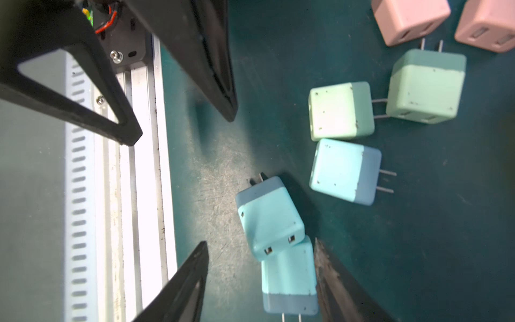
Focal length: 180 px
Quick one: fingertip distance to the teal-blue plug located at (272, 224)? 0.034 m
